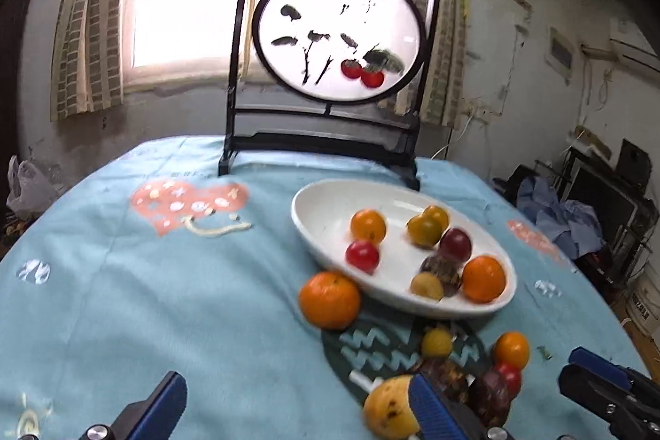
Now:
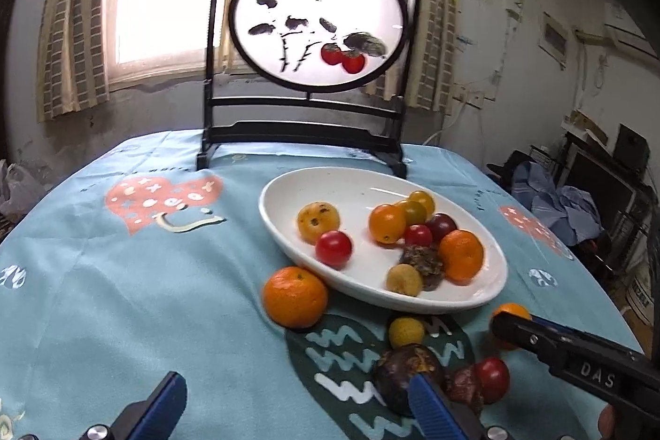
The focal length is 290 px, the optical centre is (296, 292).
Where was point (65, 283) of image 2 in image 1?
[94, 280]
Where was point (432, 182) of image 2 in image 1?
[444, 196]
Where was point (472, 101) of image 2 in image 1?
[480, 115]
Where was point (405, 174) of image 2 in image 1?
[418, 188]
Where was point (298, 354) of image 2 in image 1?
[334, 353]
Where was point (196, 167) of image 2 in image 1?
[218, 174]
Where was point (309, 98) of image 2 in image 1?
[328, 111]
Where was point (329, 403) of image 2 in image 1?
[363, 398]
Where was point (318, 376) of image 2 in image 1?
[353, 374]
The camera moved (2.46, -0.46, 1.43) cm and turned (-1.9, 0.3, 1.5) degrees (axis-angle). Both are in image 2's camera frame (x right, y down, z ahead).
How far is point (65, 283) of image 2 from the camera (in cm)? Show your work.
Same point in image 1: (94, 280)
Lens distortion: too large to triangulate
Depth by eye ≈ 19.8 cm
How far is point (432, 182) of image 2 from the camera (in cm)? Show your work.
Same point in image 1: (444, 196)
Lens distortion: too large to triangulate
Depth by eye ≈ 45.1 cm
